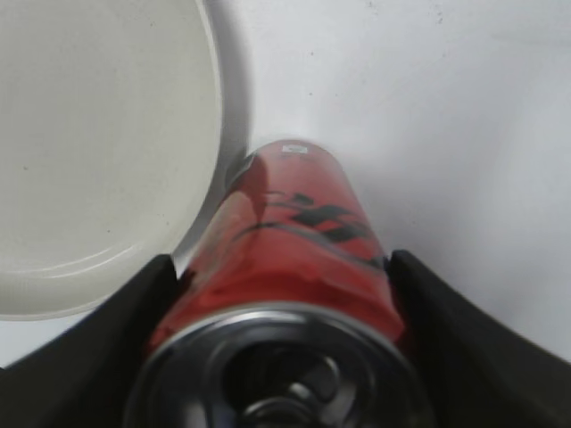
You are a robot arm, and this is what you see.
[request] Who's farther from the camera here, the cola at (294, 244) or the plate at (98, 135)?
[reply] The plate
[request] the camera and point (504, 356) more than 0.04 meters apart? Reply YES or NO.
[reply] YES
